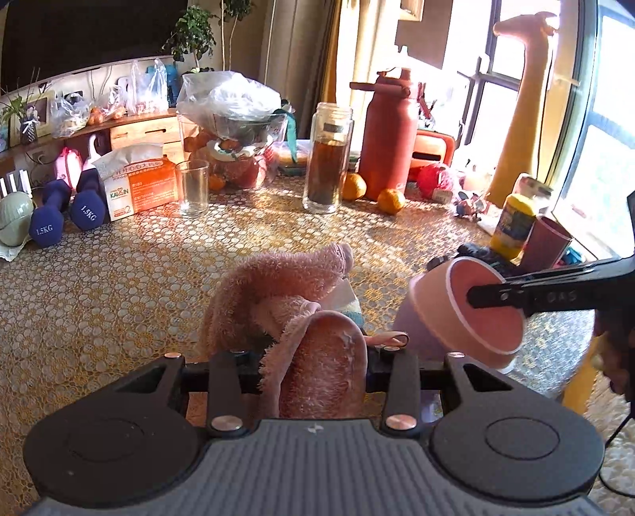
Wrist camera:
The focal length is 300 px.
Prompt: Now find how far the surface at column 105, row 378 is from the surface at column 430, row 49.
Response: The vector from the surface at column 430, row 49 to the surface at column 105, row 378 has a length of 2.640 m.

Prompt: So how far is the surface at column 551, row 173 from the surface at column 304, row 358?
Response: A string stretched from the surface at column 551, row 173 to the surface at column 304, row 358 would measure 1.331 m.

Prompt: Depth of the surface at column 304, row 358 from the viewer?
Response: The estimated depth of the surface at column 304, row 358 from the camera is 0.097 m.

Prompt: Let me know the depth of the surface at column 383, row 387.
Response: From the lens, the surface at column 383, row 387 is about 0.097 m away.

